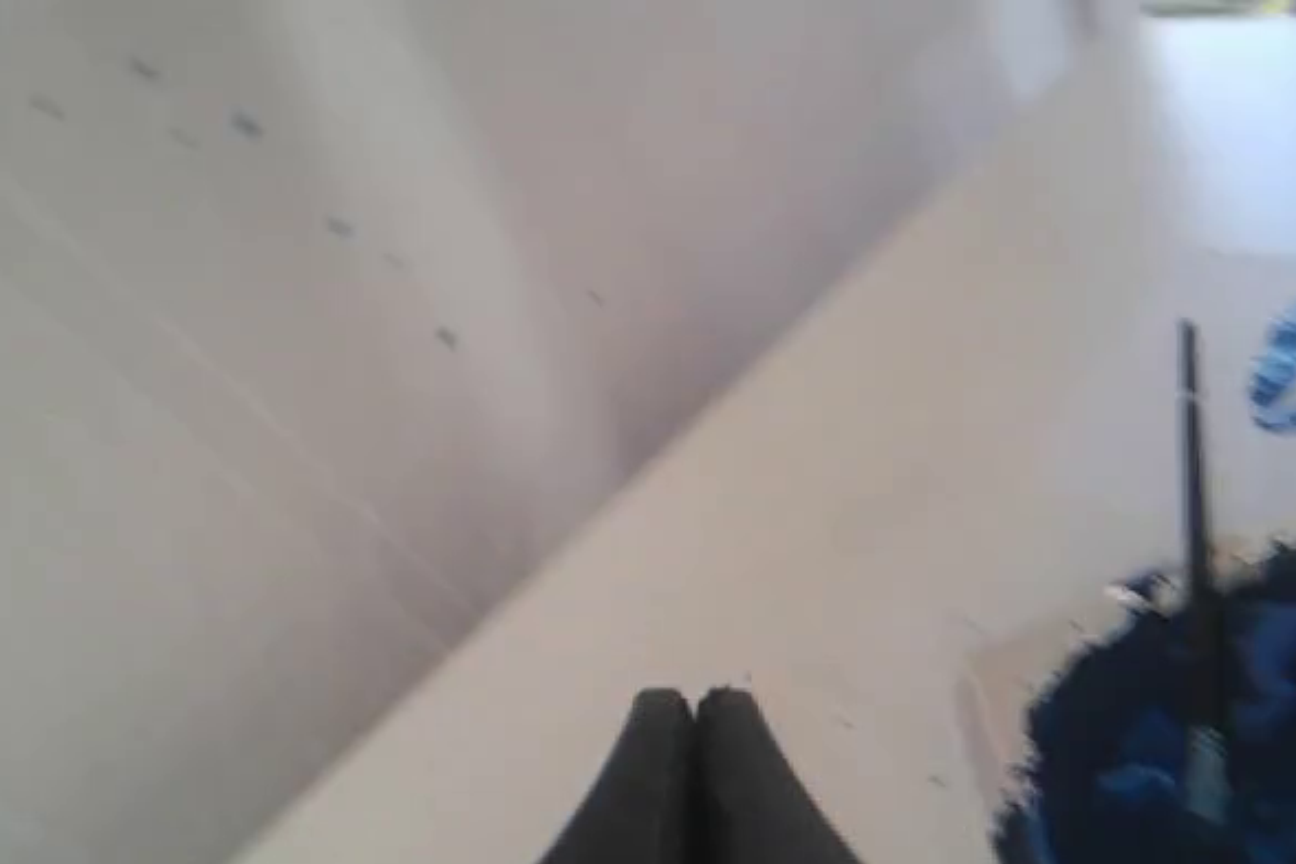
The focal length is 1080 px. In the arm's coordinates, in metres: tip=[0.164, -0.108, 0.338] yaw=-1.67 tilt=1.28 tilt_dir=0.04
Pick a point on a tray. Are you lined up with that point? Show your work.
Tray: at (979, 706)
Where the gripper would land if lowered vertically: below the picture
Error right in the picture ≈ -0.005 m
Error up in the picture ≈ 0.269 m
Picture right, in the arm's axes = (cos(yaw), sin(yaw)) = (cos(-1.67), sin(-1.67)) = (-0.099, -0.995)
Picture up, in the arm's axes = (-sin(yaw), cos(yaw)) = (0.995, -0.099)
Move = error right · picture right + error up · picture up = -0.005 · (-0.099, -0.995) + 0.269 · (0.995, -0.099) = (0.268, -0.022) m
Target = tip + move = (0.164, -0.108) + (0.268, -0.022) = (0.432, -0.130) m
Length of the move = √(0.268² + (-0.022)²) = 0.269 m
Lined up (within 0.02 m)? 0.269 ≥ 0.02, so no
